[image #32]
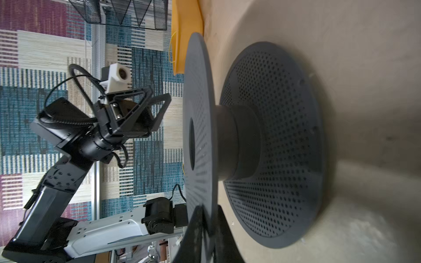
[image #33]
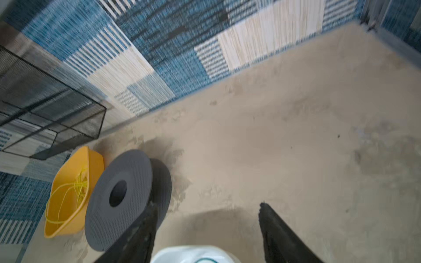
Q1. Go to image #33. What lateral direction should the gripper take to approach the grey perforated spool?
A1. left

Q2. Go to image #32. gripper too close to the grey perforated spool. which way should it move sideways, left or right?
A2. left

